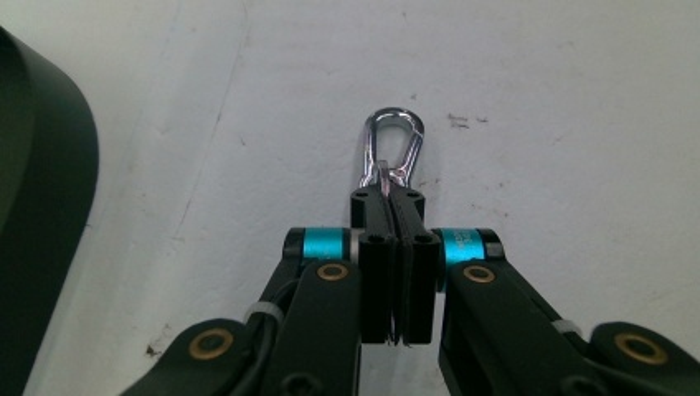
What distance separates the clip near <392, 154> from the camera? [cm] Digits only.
14.4
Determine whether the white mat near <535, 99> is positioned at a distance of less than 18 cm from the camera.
Yes
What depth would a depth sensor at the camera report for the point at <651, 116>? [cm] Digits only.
14.0
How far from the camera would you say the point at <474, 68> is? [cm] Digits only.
15.2
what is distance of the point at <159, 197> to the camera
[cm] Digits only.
14.6
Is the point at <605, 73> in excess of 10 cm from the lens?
Yes
